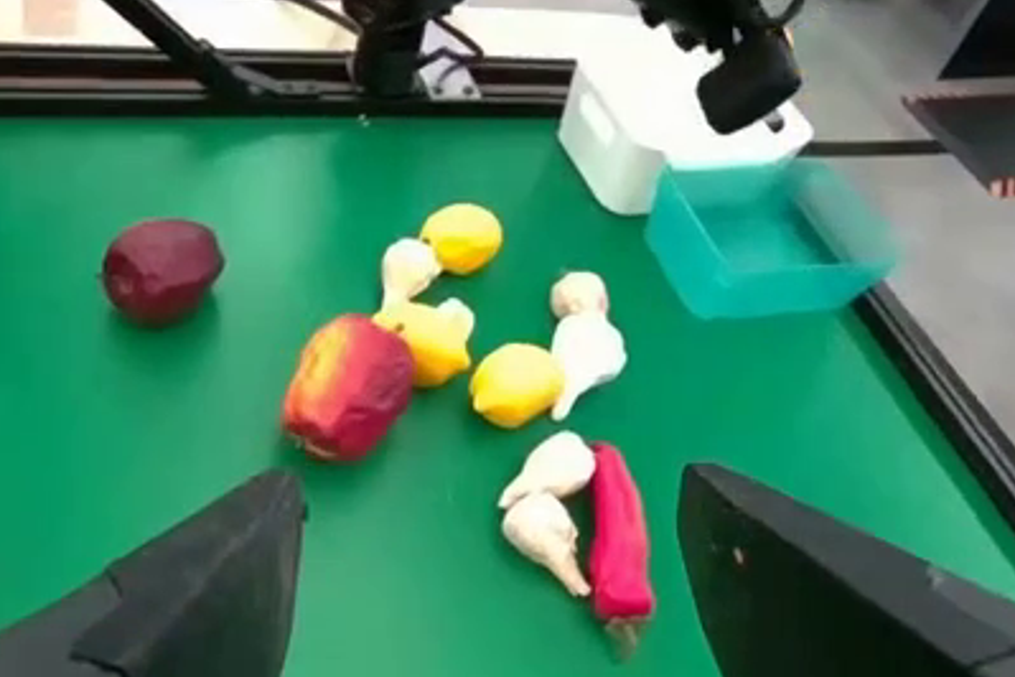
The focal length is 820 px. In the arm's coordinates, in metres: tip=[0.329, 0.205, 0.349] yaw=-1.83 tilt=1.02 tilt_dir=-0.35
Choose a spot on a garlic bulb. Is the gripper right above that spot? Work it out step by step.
Garlic bulb: pixel (560, 464)
Going straight down, the gripper lands: below the image
Offset right in the image ≈ 0.128 m
Offset up in the image ≈ 0.212 m
Image right, in the arm's axes = (cos(yaw), sin(yaw)) = (cos(-1.83), sin(-1.83)) = (-0.256, -0.967)
Image up, in the arm's axes = (-sin(yaw), cos(yaw)) = (0.967, -0.256)
Move = offset right × image right + offset up × image up = 0.128 × (-0.256, -0.967) + 0.212 × (0.967, -0.256) = (0.172, -0.178) m
Goal = tip + move = (0.329, 0.205) + (0.172, -0.178) = (0.501, 0.027) m
Distance to move = √(0.172² + (-0.178)²) = 0.248 m
Lined up (within 0.02 m)? 0.248 ≥ 0.02, so no
